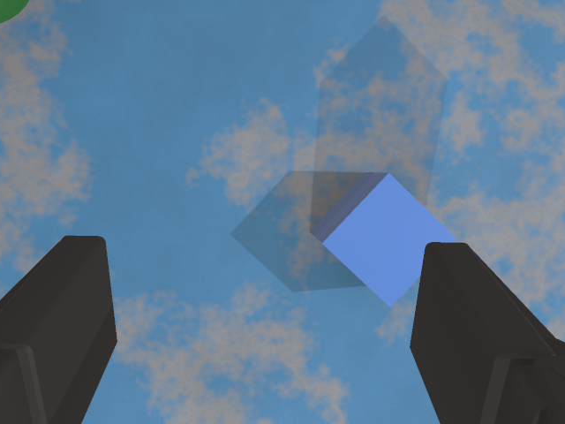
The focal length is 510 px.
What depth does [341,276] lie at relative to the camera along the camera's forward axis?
10.17 inches

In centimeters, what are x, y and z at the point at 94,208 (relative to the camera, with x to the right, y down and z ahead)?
(-9.2, -0.2, 24.6)

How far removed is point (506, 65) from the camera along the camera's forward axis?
256mm

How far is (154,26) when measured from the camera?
0.24 m

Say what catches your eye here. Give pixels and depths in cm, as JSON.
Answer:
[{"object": "block", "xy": [380, 234], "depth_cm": 21.7}]

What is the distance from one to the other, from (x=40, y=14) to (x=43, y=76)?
0.03m

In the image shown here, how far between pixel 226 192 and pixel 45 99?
97 mm

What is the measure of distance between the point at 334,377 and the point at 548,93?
0.18 metres

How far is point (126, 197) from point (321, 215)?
96mm

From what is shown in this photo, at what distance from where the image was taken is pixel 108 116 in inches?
9.55

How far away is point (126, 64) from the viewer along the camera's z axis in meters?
0.24

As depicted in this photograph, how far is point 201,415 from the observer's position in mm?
259

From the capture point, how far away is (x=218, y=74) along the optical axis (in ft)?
0.81

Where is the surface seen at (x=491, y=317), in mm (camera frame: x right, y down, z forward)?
(31, 16, 78)

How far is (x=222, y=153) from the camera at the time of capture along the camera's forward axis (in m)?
0.25
